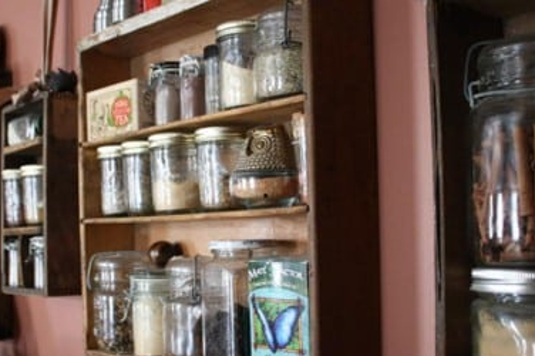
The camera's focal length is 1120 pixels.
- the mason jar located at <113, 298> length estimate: 13.7 cm.
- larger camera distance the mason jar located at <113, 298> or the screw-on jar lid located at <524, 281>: The mason jar.
